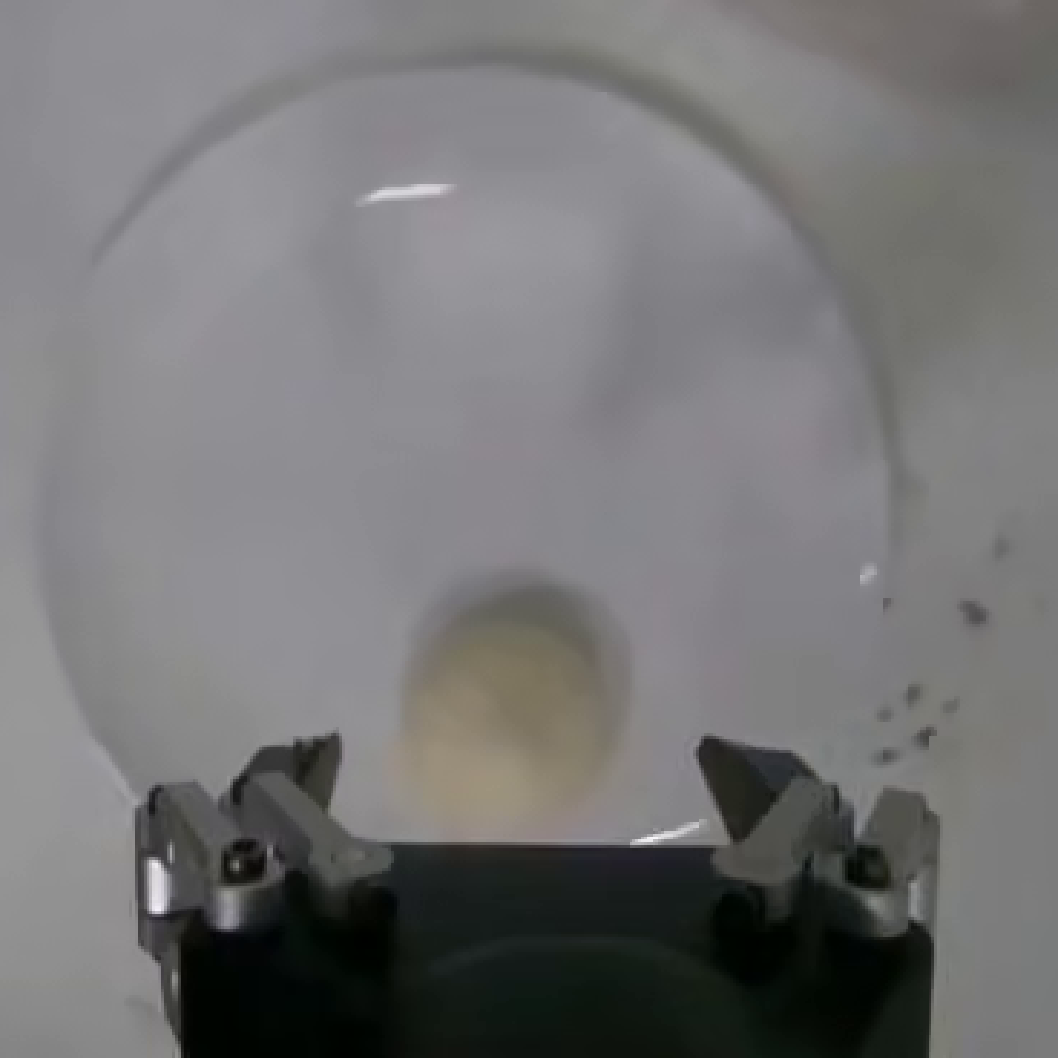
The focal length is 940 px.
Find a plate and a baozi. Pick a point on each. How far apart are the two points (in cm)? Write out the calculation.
Plate: pixel (409, 375), depth ≈ 35.5 cm
Baozi: pixel (516, 691), depth ≈ 36.9 cm
Offset in the image plane ≈ 12.8 cm
Depth offset = 36.9 - 35.5 = 1.4 cm
Distance = √(offset in the image plane² + depth offset²) = √(12.8² + 1.4²) = 12.9 cm
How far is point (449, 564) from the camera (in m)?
0.363
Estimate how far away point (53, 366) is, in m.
0.350
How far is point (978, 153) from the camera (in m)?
0.376
